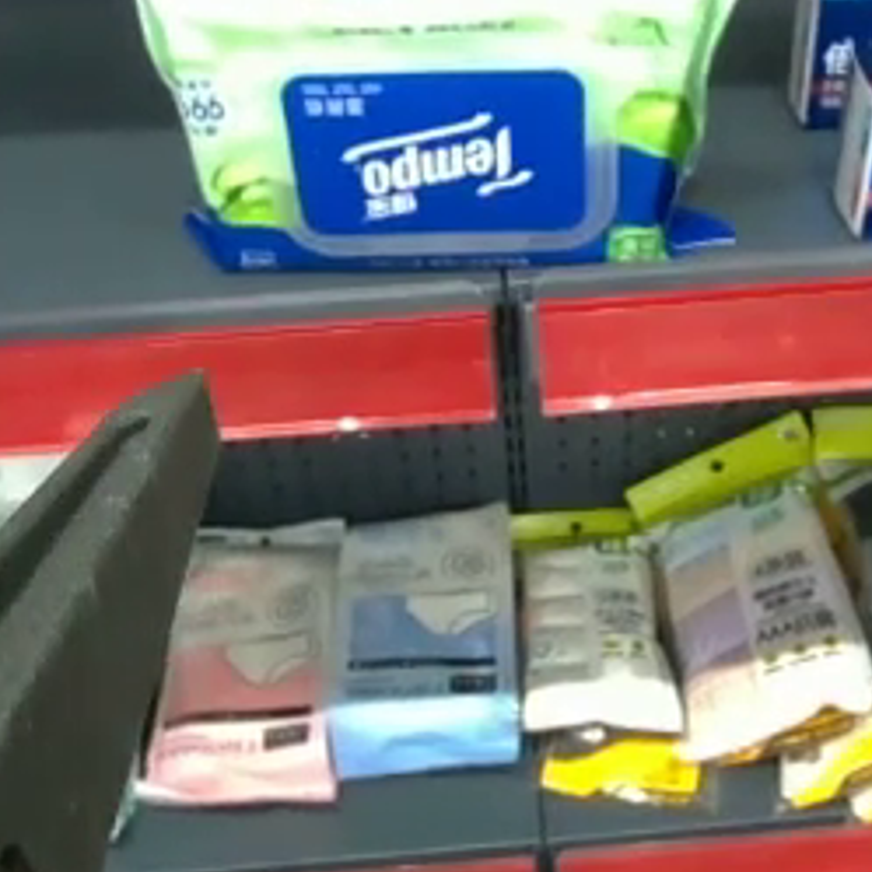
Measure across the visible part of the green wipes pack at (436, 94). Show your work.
True size ≈ 17.1 cm
Edges: (173, 94), (702, 94)
Size in the image = 702 - 173 = 529 px
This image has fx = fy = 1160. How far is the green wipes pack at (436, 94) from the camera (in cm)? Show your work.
Depth = focal length · true size / size in the image = 1160 · 17.1 / 529 = 37.5 cm
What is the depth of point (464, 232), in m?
0.401
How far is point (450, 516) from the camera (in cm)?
83.5
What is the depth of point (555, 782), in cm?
72.8
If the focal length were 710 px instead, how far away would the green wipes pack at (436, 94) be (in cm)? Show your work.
Depth = focal length · true size / size in the image = 710 · 17.1 / 529 = 23.0 cm
